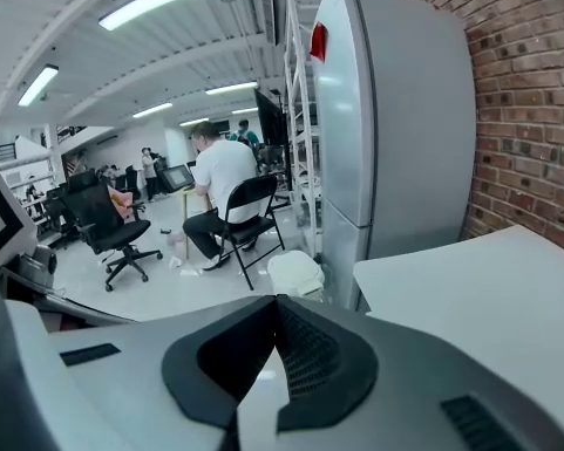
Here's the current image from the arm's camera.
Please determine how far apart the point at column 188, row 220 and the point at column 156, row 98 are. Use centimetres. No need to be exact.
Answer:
About 442 cm.
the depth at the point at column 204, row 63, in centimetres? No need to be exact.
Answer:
About 235 cm.
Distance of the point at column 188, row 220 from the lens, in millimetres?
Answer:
About 1277 mm.
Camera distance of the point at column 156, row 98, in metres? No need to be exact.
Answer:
About 3.22 m.
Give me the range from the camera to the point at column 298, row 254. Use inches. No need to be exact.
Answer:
About 36 in.
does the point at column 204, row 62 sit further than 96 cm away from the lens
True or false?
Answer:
True.
